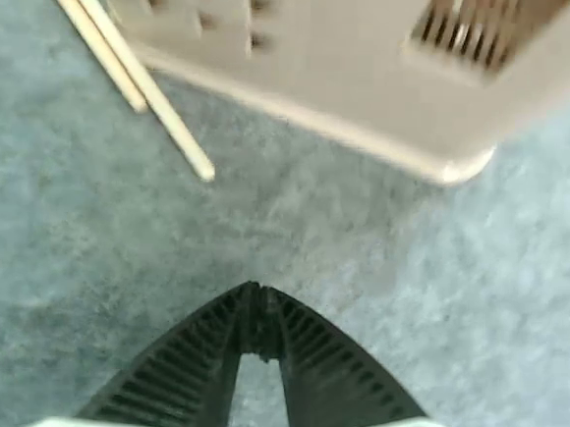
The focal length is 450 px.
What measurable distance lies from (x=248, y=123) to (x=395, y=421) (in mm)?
122

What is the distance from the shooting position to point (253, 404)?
151mm

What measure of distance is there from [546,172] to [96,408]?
184 mm

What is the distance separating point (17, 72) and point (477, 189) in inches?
7.17

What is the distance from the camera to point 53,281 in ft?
0.494

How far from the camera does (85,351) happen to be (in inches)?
5.79

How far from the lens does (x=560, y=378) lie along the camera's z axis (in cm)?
16.8

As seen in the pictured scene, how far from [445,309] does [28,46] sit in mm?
185

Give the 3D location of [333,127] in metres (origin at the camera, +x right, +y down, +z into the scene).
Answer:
(0.019, -0.034, 0.174)

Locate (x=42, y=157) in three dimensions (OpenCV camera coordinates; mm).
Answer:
(-87, -20, 159)

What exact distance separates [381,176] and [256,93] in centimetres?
5.9

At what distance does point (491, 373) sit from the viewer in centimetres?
16.5

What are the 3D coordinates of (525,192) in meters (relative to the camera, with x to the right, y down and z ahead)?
(0.096, -0.008, 0.183)

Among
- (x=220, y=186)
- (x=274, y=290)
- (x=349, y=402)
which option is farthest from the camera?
(x=220, y=186)

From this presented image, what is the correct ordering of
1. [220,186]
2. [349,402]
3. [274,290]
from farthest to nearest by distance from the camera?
[220,186] > [274,290] > [349,402]

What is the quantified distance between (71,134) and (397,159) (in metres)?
0.123

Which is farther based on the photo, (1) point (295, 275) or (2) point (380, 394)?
(1) point (295, 275)

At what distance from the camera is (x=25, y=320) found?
147 millimetres

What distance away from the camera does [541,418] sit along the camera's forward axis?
0.164 metres

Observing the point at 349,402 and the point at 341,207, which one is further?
the point at 341,207

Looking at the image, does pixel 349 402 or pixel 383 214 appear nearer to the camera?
pixel 349 402

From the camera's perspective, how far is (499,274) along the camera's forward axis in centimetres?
17.4

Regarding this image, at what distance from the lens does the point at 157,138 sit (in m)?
0.167
